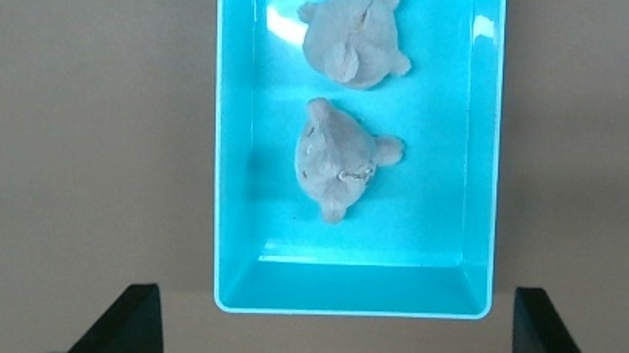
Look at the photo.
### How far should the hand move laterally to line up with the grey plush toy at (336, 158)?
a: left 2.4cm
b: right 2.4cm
a

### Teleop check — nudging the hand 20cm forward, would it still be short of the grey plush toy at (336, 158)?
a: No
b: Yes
b

